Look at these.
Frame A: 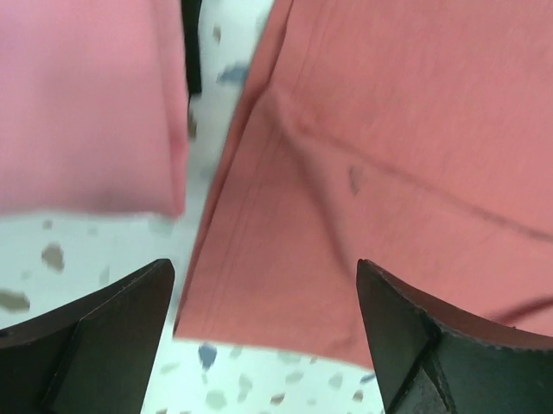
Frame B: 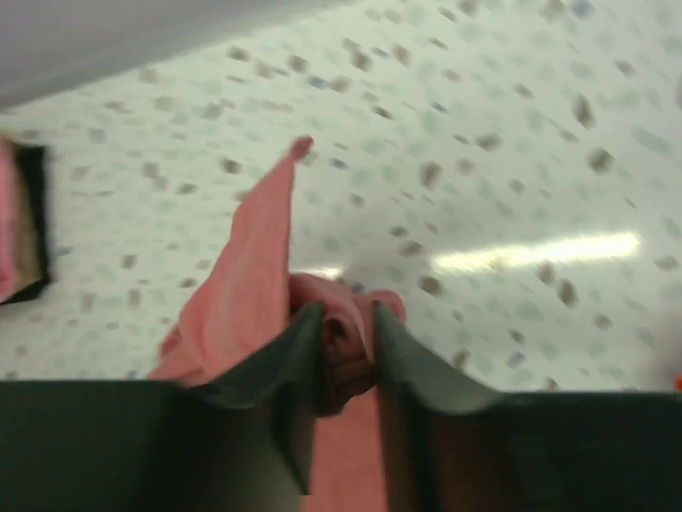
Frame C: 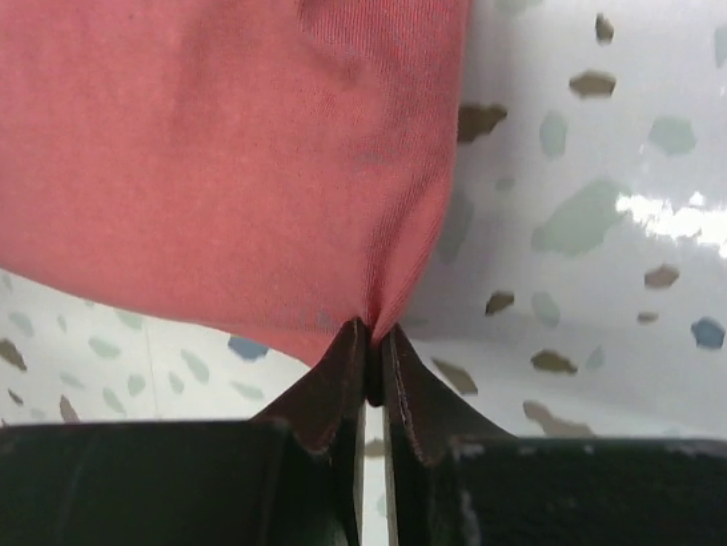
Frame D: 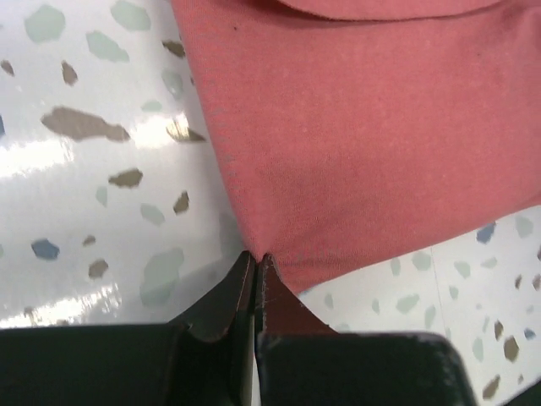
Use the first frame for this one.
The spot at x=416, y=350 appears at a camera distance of 8 centimetres.
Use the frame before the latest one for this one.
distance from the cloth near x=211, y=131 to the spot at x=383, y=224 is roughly 6 centimetres
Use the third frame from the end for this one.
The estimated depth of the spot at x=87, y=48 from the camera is 52 centimetres.
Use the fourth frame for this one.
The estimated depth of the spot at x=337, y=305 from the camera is 18 centimetres.
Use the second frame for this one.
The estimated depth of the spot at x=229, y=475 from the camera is 5 centimetres.
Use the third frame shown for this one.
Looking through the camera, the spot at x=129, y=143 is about 17 centimetres away.
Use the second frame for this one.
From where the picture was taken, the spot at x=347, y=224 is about 41 centimetres away.
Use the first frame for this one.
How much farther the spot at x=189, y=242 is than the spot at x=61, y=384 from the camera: 13 centimetres.
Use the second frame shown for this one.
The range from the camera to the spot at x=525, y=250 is 36 centimetres.
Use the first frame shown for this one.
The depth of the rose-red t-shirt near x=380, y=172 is 21 centimetres.
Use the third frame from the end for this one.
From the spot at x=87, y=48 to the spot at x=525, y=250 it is 57 centimetres.
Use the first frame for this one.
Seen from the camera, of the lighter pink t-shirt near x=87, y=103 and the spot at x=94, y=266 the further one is the spot at x=94, y=266.
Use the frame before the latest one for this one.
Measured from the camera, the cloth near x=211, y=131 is 15 centimetres away.
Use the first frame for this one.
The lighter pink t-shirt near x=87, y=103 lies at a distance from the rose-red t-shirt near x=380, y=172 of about 16 centimetres.
